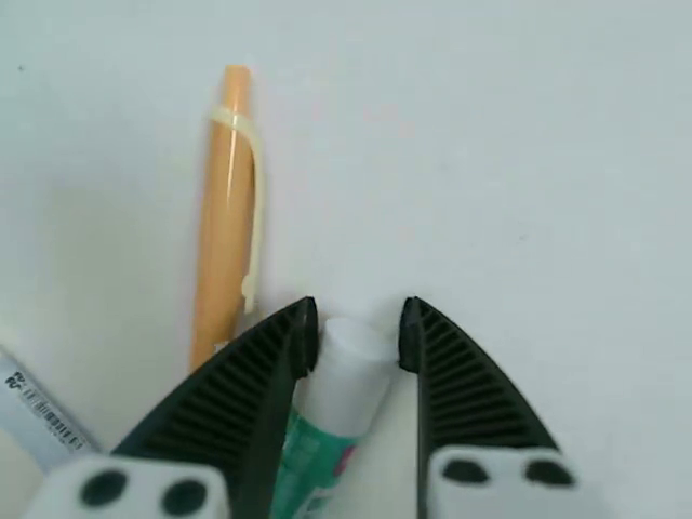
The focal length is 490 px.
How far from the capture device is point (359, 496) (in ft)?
0.50

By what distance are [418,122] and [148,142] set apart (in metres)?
0.07

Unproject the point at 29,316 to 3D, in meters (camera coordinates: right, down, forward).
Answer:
(-0.095, 0.016, 0.143)

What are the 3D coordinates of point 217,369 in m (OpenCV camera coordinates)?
(-0.028, 0.022, 0.100)

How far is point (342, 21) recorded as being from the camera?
119 millimetres

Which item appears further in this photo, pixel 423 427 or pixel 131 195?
pixel 131 195

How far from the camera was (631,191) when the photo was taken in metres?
0.12

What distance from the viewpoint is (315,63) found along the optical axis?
0.12m

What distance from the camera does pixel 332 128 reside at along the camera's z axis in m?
0.12

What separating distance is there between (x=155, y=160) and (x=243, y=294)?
4.3 centimetres

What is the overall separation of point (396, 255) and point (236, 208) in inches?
1.73

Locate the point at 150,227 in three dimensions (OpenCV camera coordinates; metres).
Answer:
(-0.056, -0.009, 0.134)

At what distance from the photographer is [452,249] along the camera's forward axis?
0.427 feet

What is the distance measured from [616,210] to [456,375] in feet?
0.21

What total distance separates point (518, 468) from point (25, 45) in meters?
0.15

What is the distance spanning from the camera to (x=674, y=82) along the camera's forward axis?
0.387 feet

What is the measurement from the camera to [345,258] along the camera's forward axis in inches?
5.23

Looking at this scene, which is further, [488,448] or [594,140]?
[594,140]

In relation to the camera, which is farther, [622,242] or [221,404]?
[622,242]

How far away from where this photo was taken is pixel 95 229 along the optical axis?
0.14 meters
